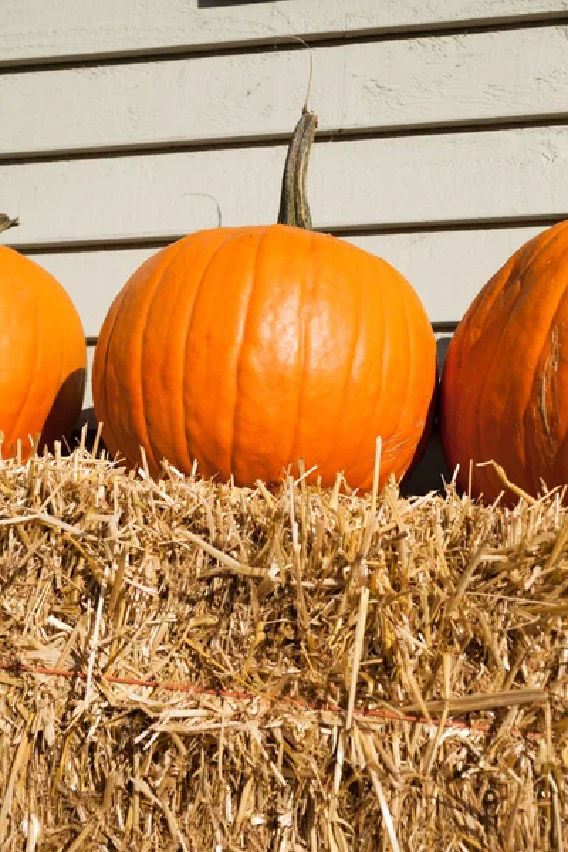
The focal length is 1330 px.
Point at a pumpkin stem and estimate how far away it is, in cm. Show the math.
Position in the image: (297, 175)
Opposite edges: (291, 225), (306, 107)
Apparent size = sqrt((306 - 291)^2 + (225 - 107)^2) = 119 px
Actual size: about 12.4 cm
Distance = focal length * actual size / apparent size = 1330 * 12.4 / 119 = 138.6 cm
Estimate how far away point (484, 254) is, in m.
1.542
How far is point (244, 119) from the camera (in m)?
1.620
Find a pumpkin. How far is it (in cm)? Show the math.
Position in the image: (266, 354)
Opposite edges: (95, 357), (433, 348)
Apparent size = sqrt((433 - 95)^2 + (357 - 348)^2) = 338 px
Actual size: about 31.7 cm
Distance = focal length * actual size / apparent size = 1330 * 31.7 / 338 = 124.7 cm
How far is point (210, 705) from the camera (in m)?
1.022
